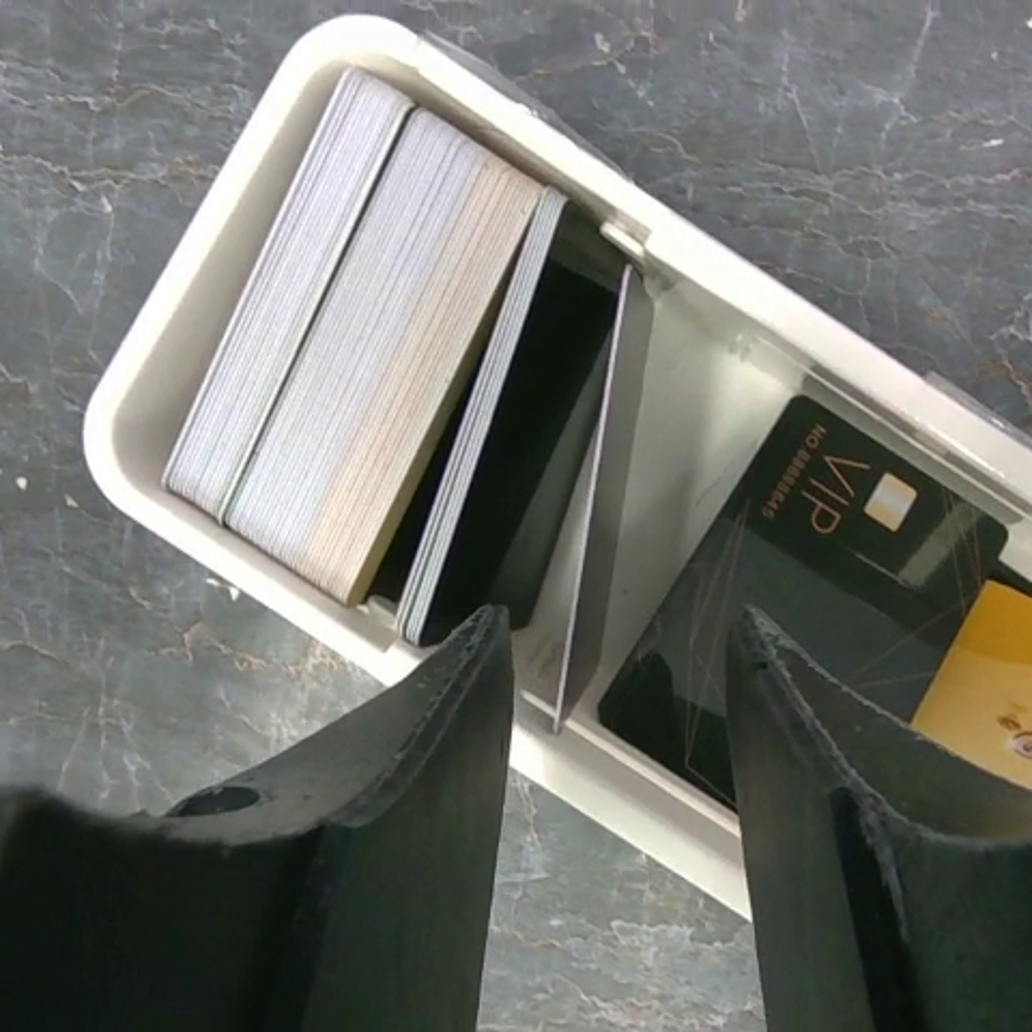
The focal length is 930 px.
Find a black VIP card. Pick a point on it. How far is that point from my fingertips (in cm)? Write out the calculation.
Where the fingertips would meet: pixel (617, 624), depth ≈ 15.0 cm
Black VIP card: pixel (843, 547), depth ≈ 20.2 cm
Forward = object depth - fingertip depth = 20.2 - 15.0 = 5.2 cm
Right of the fingertips ≈ 4.9 cm
Down from the fingertips ≈ -1.1 cm
Straight-line distance = sqrt(forward^2 + right^2 + down^2) = sqrt(5.2^2 + 4.9^2 + (-1.1)^2) = 7.2 cm
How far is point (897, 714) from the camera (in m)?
0.196
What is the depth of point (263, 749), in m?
0.235
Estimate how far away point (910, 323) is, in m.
0.215
